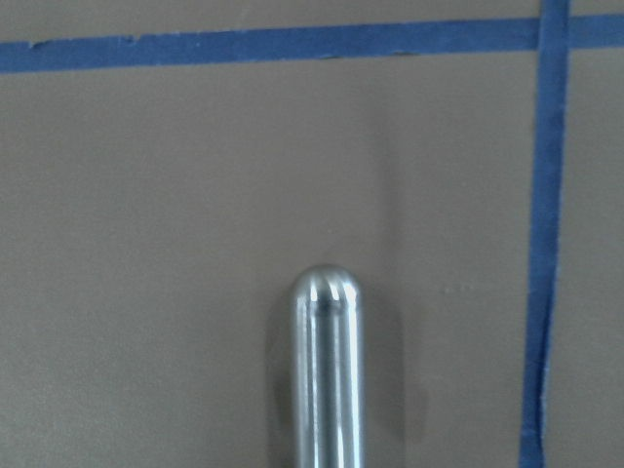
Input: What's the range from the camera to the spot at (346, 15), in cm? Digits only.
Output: 14.4
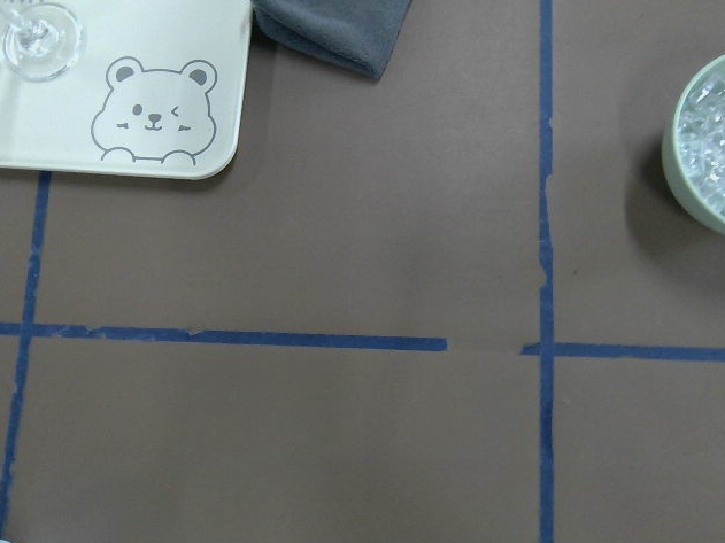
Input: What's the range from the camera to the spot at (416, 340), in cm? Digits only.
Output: 39.6
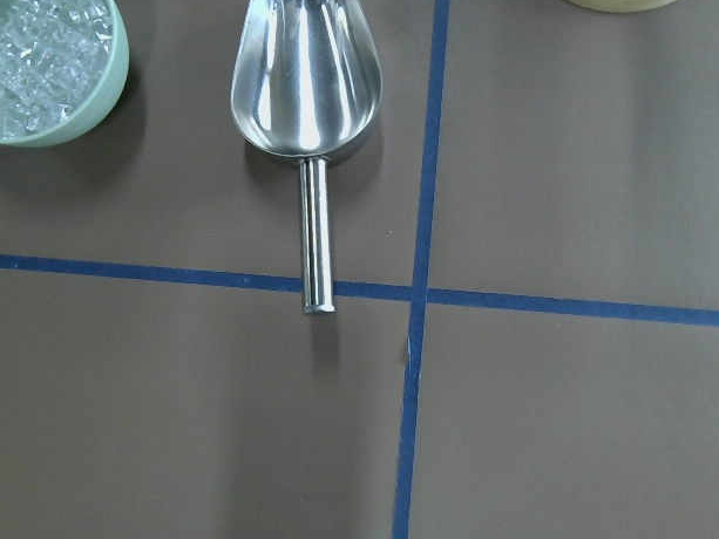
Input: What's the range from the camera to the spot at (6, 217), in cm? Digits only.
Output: 39.3
